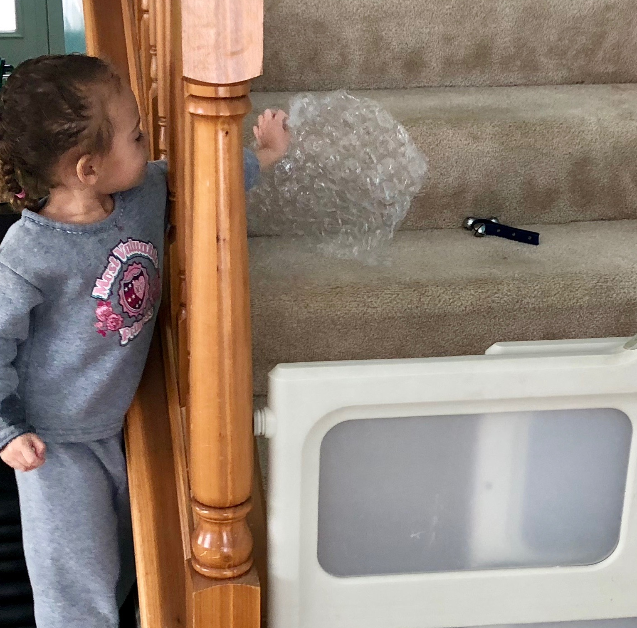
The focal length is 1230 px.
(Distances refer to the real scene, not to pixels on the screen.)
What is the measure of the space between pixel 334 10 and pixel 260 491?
1.02 m

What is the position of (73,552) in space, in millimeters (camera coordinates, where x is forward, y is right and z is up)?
(1748, -348, -340)

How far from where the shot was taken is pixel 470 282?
6.23 ft

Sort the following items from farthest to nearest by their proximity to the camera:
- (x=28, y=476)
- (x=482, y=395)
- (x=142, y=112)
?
(x=142, y=112) → (x=28, y=476) → (x=482, y=395)

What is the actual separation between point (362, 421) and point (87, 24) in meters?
1.18

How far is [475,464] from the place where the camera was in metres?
1.50

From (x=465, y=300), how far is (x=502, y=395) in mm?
446

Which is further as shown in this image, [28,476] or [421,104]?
[421,104]

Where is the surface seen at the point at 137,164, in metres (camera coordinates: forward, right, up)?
(1.63, -0.23, 0.19)

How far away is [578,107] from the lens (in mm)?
2215

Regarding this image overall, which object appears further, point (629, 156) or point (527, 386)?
point (629, 156)

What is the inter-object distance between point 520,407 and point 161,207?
1.90 feet

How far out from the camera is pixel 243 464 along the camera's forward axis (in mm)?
1436

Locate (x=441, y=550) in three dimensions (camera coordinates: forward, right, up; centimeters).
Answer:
(154, 16, -30)

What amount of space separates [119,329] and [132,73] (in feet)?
2.14

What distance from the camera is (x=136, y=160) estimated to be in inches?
63.8

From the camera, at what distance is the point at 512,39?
7.76 ft

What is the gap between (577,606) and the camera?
156 centimetres

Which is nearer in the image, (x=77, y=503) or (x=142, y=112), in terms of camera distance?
(x=77, y=503)

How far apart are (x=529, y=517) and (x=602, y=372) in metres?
0.22

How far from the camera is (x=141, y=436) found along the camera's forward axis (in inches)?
68.6

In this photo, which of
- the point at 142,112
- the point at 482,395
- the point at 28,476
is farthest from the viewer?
the point at 142,112

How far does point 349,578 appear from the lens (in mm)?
1514
